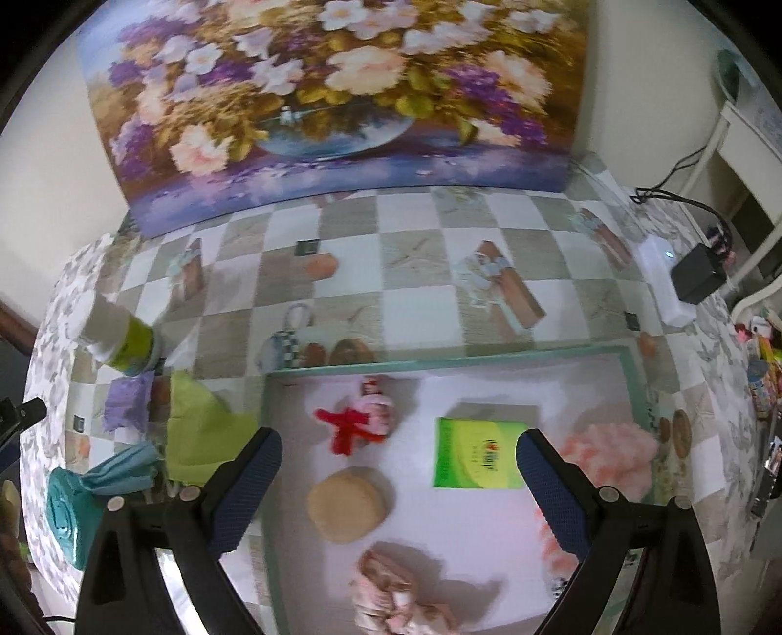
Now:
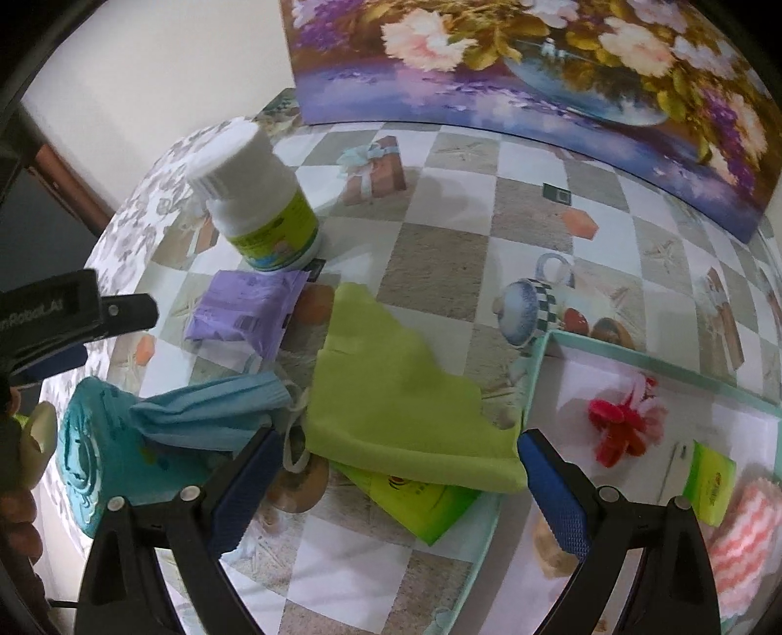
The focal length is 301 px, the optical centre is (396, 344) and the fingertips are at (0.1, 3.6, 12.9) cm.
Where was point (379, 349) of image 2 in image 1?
[194, 410]
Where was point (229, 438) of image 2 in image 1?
[136, 482]
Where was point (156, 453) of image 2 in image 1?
[102, 502]
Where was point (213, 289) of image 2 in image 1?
[111, 394]
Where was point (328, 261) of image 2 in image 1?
[166, 357]
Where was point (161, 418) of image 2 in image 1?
[97, 480]
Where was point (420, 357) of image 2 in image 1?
[212, 409]
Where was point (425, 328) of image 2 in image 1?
[219, 389]
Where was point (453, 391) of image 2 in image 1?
[234, 424]
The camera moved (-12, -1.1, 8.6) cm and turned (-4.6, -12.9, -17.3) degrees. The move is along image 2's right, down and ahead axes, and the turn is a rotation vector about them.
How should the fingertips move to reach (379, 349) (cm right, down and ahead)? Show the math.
In image 1: (194, 410)
Lens distortion: too large to triangulate
Depth ≈ 16.6 cm
Right of the camera = (x - centre x) * depth / focal length = (379 - 396) * 16.6 / 301 = -0.9 cm
Down from the camera = (y - centre y) * depth / focal length = (349 - 344) * 16.6 / 301 = 0.3 cm
Offset = (right, down, depth) - fingertips = (-0.9, 0.3, 16.6) - (0.1, 3.6, 12.9) = (-1.0, -3.3, 3.7) cm
Would the fingertips close on that exact spot? no
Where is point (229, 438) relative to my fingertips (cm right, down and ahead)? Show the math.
In image 1: (136, 482)
Lens distortion: too large to triangulate
Depth ≈ 13.2 cm
Right of the camera ≈ -8.5 cm
Down from the camera ≈ 4.8 cm
Offset = (right, down, depth) - fingertips = (-8.5, 4.8, 13.2) - (0.1, 3.6, 12.9) = (-8.6, 1.2, 0.3) cm
Would the fingertips close on that exact spot? no
